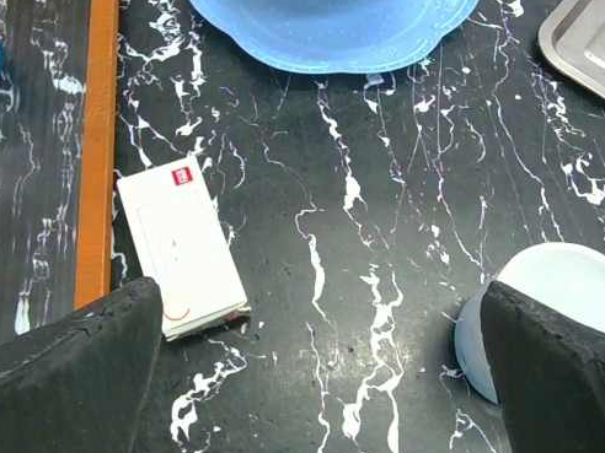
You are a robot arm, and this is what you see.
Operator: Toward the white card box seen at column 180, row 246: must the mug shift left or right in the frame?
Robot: left
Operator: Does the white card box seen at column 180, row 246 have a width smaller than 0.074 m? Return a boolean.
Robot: true
